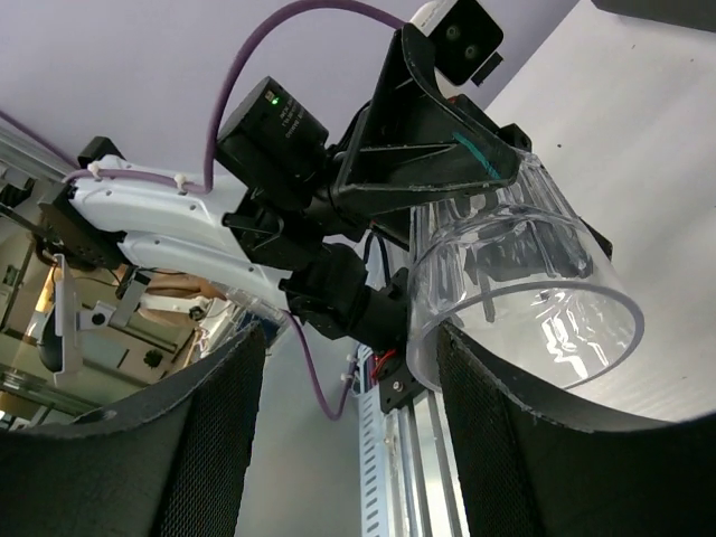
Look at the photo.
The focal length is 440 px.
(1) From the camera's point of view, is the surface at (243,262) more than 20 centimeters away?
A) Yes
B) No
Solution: A
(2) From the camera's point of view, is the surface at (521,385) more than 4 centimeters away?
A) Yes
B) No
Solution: A
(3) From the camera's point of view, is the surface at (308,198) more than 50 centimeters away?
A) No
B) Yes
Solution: A
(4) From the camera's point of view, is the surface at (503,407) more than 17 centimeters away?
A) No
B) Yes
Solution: A
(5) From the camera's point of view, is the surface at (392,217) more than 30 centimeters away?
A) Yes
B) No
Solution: B
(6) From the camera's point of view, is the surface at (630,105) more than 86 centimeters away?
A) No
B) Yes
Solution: A
